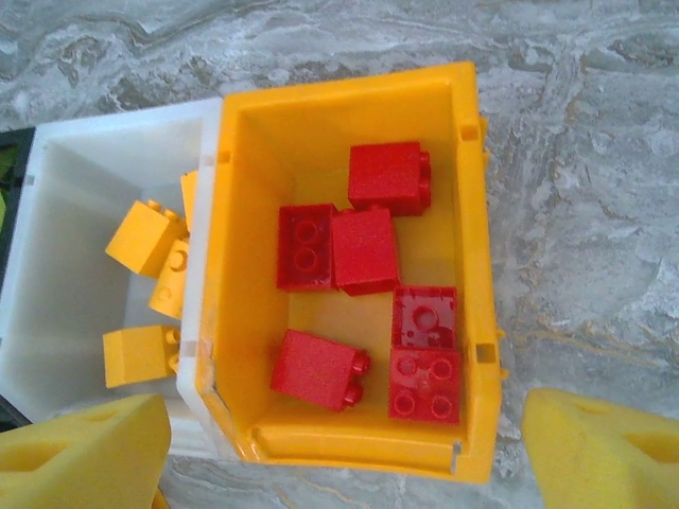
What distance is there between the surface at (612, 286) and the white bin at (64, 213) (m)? 0.306 m
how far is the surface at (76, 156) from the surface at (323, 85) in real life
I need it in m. 0.158 m
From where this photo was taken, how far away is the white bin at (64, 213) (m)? 0.239 m
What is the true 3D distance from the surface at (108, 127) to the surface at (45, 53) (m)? 0.233 m
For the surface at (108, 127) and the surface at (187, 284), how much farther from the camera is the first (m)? 0.034 m
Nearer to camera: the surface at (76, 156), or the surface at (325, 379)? the surface at (325, 379)
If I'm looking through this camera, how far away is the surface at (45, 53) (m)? 0.369 m
